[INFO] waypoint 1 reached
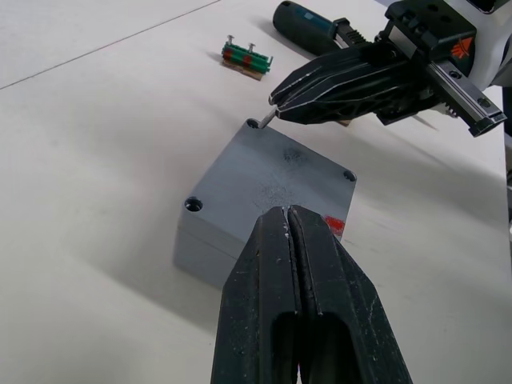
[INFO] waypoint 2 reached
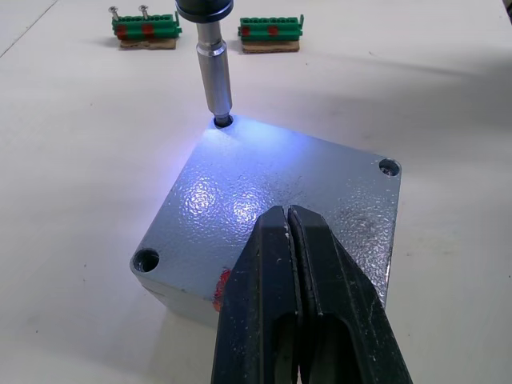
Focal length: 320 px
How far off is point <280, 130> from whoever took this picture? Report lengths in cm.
12.7 centimeters.

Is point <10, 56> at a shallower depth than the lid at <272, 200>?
No.

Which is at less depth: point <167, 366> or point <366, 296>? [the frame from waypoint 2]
That's point <366, 296>.

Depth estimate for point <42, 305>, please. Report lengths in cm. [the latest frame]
13.6 centimeters or so.

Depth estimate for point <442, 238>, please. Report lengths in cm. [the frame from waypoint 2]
It's 15.9 centimeters away.

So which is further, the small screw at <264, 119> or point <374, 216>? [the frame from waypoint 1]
Point <374, 216> is the more distant one.

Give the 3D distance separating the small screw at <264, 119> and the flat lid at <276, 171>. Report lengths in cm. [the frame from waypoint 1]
Somewhere around 3.3 centimeters.

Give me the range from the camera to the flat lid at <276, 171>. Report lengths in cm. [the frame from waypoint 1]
Its depth is about 16.1 centimeters.

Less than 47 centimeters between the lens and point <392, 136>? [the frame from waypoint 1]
Yes.

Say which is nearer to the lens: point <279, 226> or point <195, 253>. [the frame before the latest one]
Point <279, 226> is closer.

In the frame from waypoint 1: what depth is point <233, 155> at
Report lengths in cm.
Somewhere near 15.8 centimeters.

